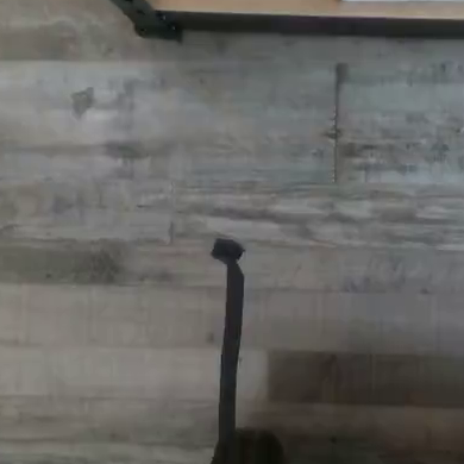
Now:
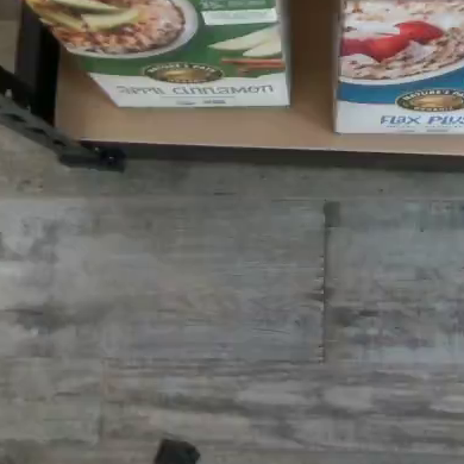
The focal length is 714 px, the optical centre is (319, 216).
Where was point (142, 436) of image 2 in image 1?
[201, 236]
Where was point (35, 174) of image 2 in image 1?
[115, 43]
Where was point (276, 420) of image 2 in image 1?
[299, 225]
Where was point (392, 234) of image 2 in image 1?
[387, 87]
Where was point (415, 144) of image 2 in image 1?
[402, 9]
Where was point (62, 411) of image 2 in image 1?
[142, 219]
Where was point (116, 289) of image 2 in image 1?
[179, 130]
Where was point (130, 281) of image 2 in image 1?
[189, 124]
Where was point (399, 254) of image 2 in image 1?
[392, 102]
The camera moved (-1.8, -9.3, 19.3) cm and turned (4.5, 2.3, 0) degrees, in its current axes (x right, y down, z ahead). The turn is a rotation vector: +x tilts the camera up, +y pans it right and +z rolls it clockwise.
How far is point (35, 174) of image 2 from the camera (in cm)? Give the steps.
Match in image 1: (115, 43)
Lens distortion: small
Corrected for the turn = (115, 43) rotated by (-4.5, -2.3, 0) degrees = (87, 100)
Shift in y = 100 - 174 = -74 px
Pixels from centre = 100 - 216 = -116 px
Depth = (focal length * move down - pixels from centre * move ahead) / shift = (714 * (-9.3) - (-116) * 19.3) / (-74) = (-6640.2 - (-2238.8)) / (-74) = -4401.4 / (-74) = 59.5 cm
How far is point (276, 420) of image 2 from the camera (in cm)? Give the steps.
Match in image 1: (299, 225)
Lens distortion: small
Corrected for the turn = (299, 225) rotated by (-4.5, -2.3, 0) degrees = (270, 281)
Shift in y = 281 - 420 = -139 px
Pixels from centre = 281 - 216 = 65 px
Depth = (focal length * move down - pixels from centre * move ahead) / shift = (714 * (-9.3) - 65 * 19.3) / (-139) = (-6640.2 - 1254.5) / (-139) = -7894.7 / (-139) = 56.8 cm
